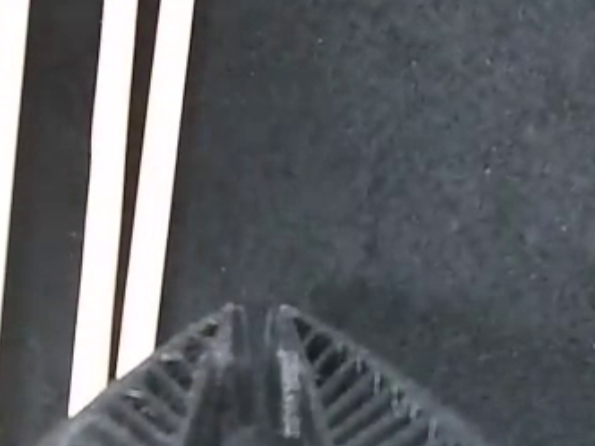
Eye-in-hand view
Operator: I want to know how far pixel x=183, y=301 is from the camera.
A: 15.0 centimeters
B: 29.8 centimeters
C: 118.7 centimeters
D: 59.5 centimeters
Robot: A
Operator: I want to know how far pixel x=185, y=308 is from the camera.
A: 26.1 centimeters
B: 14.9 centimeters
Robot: B
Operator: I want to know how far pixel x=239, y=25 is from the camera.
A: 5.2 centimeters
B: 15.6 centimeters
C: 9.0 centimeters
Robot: B
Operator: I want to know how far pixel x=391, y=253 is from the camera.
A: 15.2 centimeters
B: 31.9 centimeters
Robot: A
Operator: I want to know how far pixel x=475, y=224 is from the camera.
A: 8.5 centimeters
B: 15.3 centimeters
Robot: B
